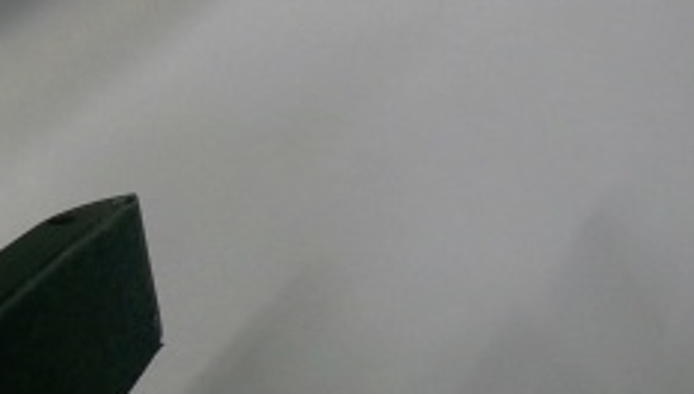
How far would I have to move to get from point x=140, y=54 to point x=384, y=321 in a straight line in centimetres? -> 8.9 centimetres.
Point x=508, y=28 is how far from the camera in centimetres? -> 16.1 centimetres.
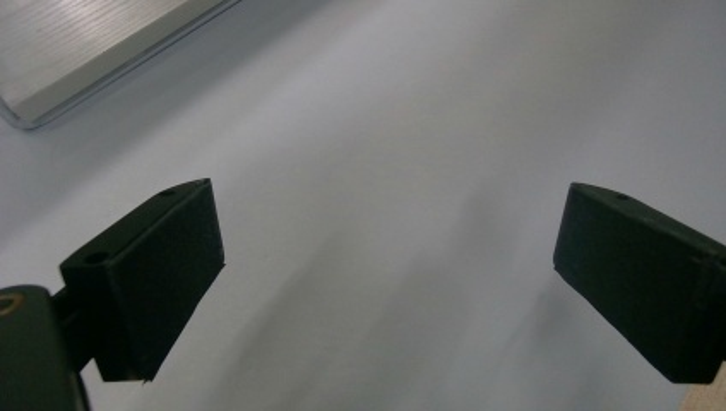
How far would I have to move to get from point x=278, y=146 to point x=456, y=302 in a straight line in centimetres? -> 9.5 centimetres.
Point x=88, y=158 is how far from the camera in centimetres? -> 16.0 centimetres.
